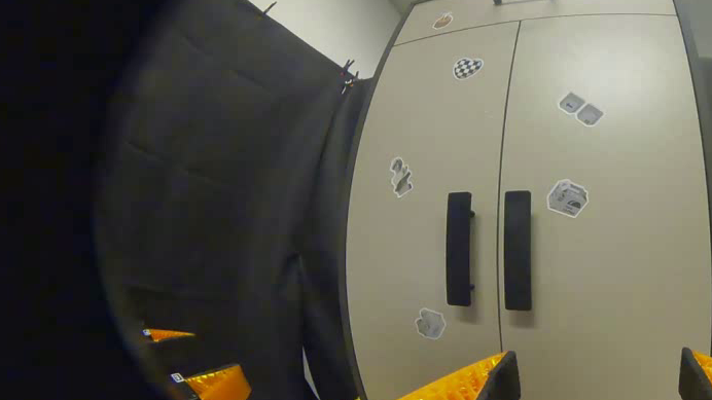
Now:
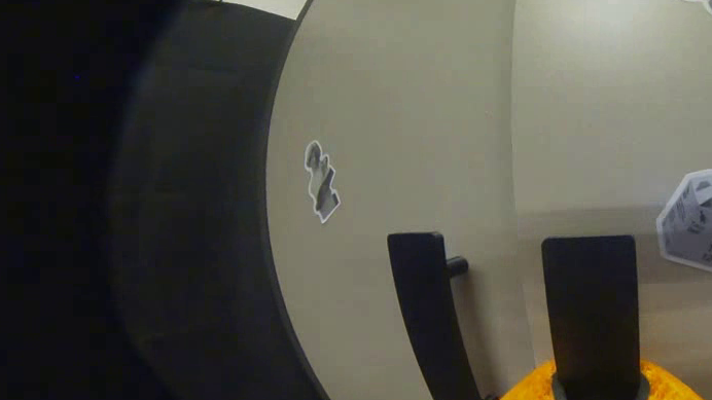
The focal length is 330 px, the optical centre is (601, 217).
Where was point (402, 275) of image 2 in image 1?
[453, 205]
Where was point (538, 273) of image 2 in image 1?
[501, 213]
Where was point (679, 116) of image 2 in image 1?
[557, 159]
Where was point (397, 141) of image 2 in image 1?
[449, 162]
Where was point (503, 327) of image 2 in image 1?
[484, 239]
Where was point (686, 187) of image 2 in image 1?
[557, 184]
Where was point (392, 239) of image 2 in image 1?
[452, 192]
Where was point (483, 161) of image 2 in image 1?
[486, 173]
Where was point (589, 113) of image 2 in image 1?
[526, 158]
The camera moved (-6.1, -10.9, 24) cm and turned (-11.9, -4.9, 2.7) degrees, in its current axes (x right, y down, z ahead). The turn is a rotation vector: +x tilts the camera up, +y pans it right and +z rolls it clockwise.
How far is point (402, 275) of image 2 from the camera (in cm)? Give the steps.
In image 1: (453, 205)
Lens distortion: too large to triangulate
Depth ≈ 11.5 cm
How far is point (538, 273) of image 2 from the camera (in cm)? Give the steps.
In image 1: (501, 213)
Lens distortion: too large to triangulate
Depth ≈ 14.5 cm
